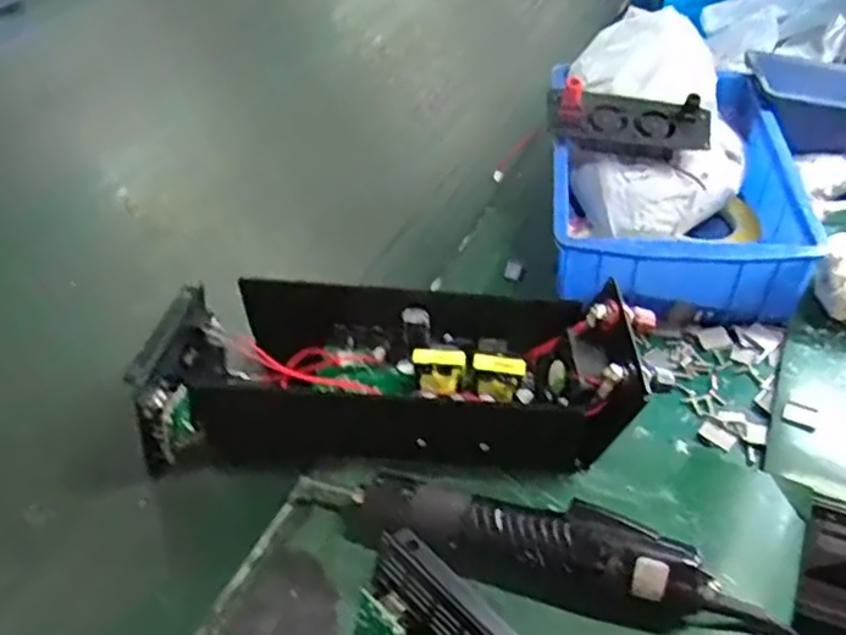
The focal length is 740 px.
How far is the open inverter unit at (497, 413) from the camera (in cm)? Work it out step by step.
Endpoints: (125, 380), (644, 370)
Actual size ~ 34.4 cm
Size in the image = sqrt((644 - 125)**2 + (380 - 370)**2) = 519 px
Depth = focal length * actual size / size in the image = 740 * 34.4 / 519 = 49.0 cm
